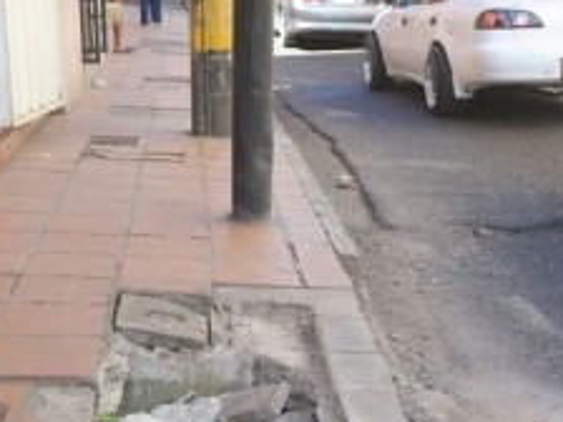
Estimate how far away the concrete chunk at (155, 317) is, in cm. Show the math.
Edge pixels: (113, 315), (210, 329)
Actual span ≈ 39.4 cm
Apparent span = √((210 - 113)² + (329 - 315)²) = 98 px
Focal length ≈ 1250 px
Depth = focal length × actual span / apparent span = 1250 × 39.4 / 98 = 502.6 cm
